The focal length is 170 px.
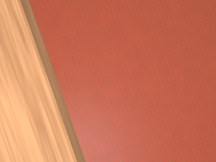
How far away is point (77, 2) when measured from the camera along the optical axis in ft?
2.740

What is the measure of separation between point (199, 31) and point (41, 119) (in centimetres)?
89.8

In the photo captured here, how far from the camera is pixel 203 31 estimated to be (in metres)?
0.840

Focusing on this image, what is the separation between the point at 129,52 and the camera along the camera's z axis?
2.741 ft

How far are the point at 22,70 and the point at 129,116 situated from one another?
729 millimetres

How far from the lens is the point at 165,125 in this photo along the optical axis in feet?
2.735

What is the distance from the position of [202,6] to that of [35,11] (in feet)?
2.670

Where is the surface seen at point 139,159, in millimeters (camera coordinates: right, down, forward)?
(153, 376, 831)

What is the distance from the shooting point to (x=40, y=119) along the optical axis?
0.148 m

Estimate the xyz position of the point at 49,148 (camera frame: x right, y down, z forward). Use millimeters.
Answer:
(-50, 57, 147)

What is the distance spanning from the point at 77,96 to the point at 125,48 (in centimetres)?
32.6

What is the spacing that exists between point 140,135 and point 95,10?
2.099 ft

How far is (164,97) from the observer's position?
0.835m

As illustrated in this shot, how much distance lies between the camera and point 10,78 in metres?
0.148

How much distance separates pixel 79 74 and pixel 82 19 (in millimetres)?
269

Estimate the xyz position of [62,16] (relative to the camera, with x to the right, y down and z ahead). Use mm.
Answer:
(-217, -310, 834)

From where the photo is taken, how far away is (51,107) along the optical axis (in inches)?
5.82

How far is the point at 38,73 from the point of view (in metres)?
0.148
